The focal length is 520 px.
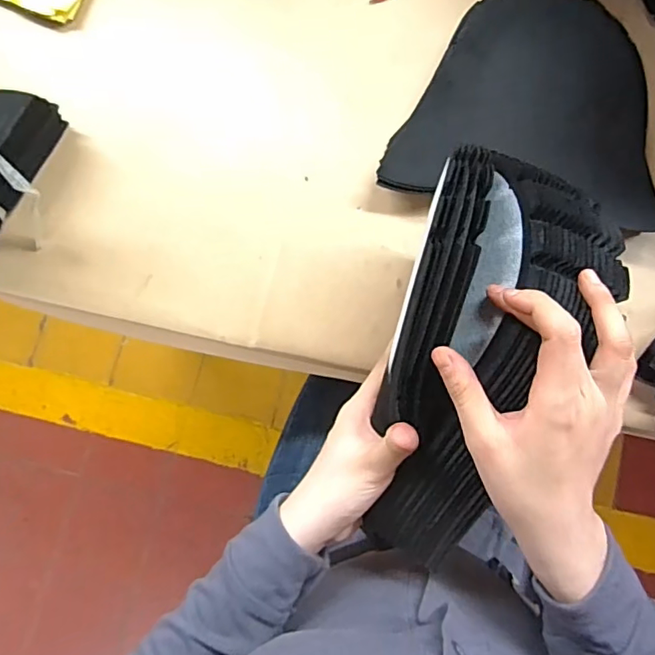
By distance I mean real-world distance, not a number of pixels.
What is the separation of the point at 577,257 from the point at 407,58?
32.3 cm

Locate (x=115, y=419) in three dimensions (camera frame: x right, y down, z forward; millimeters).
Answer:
(-471, 196, 1276)

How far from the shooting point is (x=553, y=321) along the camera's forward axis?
0.833ft

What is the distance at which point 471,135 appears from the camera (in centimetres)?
44.4

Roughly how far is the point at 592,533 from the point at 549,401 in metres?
0.094

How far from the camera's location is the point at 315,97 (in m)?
0.511

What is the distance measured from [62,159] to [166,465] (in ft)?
2.836

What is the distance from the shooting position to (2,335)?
134.7 centimetres

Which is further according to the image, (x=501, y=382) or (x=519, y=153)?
(x=519, y=153)

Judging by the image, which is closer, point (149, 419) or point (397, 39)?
point (397, 39)

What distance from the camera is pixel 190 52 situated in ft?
1.725

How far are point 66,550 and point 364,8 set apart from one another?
1.261m

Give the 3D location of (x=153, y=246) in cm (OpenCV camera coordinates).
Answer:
(-16.4, -8.2, 51.6)

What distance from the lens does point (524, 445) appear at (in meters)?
0.271

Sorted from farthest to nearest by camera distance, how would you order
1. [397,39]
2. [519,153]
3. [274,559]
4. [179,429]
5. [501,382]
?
[179,429] > [397,39] > [519,153] > [274,559] > [501,382]

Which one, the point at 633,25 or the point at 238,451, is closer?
the point at 633,25

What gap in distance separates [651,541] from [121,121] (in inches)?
52.39

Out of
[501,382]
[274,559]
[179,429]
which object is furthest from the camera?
[179,429]

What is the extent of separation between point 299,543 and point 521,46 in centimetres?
45.2

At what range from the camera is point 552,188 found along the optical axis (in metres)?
0.303

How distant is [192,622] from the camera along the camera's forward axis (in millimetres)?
356

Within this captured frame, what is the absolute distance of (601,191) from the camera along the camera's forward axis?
1.413 ft

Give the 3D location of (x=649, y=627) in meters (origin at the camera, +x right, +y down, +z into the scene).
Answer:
(0.198, 0.180, 0.320)
